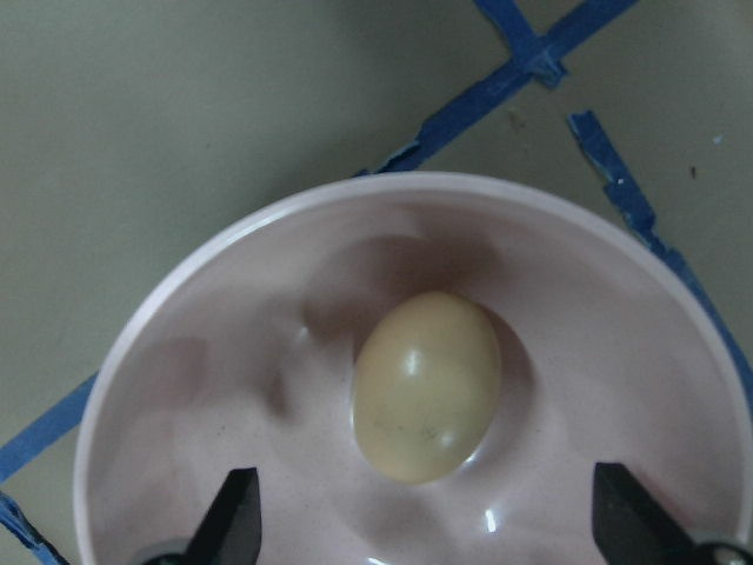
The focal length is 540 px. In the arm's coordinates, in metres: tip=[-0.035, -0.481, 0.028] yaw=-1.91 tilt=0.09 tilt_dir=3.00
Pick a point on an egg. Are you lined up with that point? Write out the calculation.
Egg: pixel (427, 379)
Spot straight below the gripper: (421, 479)
Gap right in the picture ≈ 0.001 m
Gap up in the picture ≈ 0.033 m
Picture right, in the arm's axes = (cos(yaw), sin(yaw)) = (cos(-1.91), sin(-1.91)) = (-0.333, -0.943)
Picture up, in the arm's axes = (-sin(yaw), cos(yaw)) = (0.943, -0.333)
Move = gap right × picture right + gap up × picture up = 0.001 × (-0.333, -0.943) + 0.033 × (0.943, -0.333) = (0.031, -0.012) m
Target = tip + move = (-0.035, -0.481) + (0.031, -0.012) = (-0.004, -0.493) m
Distance to move = √(0.031² + (-0.012)²) = 0.033 m
Lined up (within 0.02 m)? 0.033 ≥ 0.02, so no
